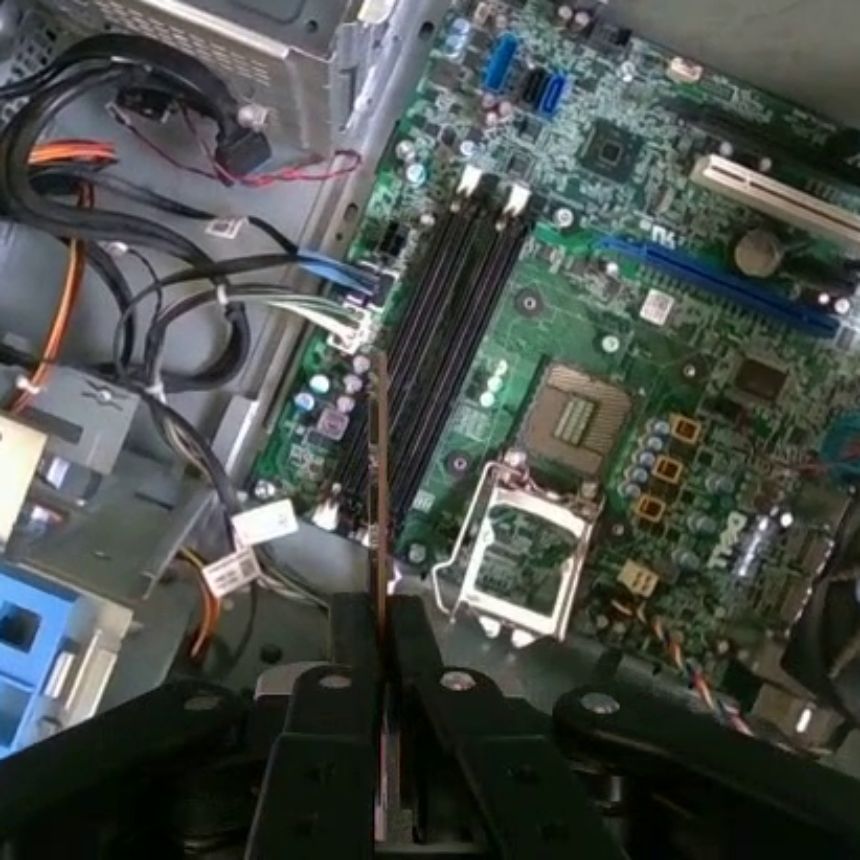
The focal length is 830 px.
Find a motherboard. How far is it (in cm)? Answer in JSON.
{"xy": [664, 279], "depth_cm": 35.2}
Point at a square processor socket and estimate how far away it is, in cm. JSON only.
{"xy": [580, 411], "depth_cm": 35.6}
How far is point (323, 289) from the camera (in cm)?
35.4
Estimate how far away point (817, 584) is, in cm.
31.3
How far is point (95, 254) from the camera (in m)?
0.327
